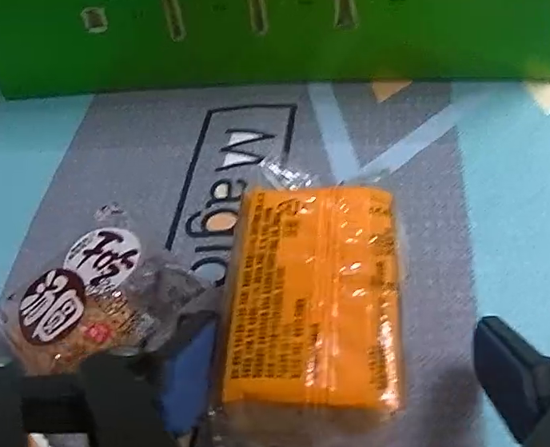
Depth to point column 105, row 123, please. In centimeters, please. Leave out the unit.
25.6

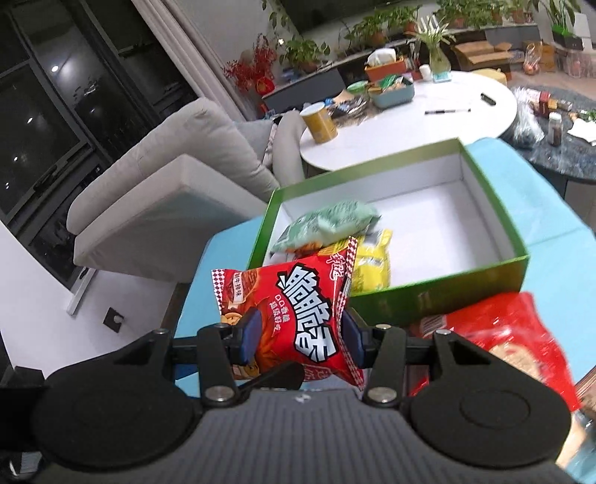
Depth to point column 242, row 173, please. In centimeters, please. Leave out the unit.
57.9

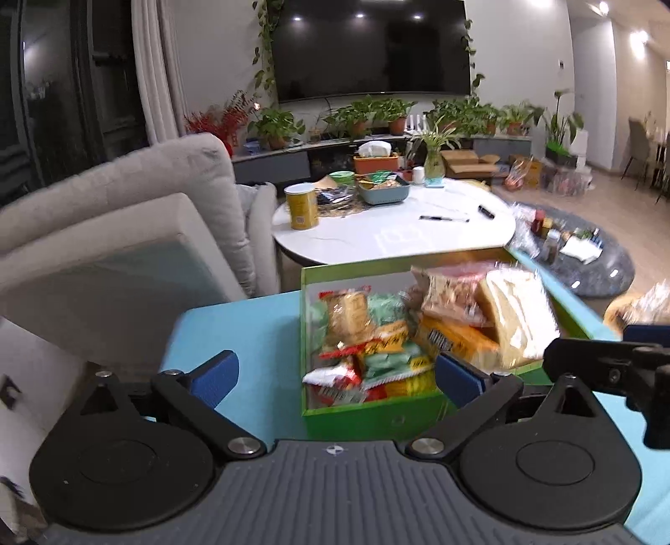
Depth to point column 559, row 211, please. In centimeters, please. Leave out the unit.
102.1

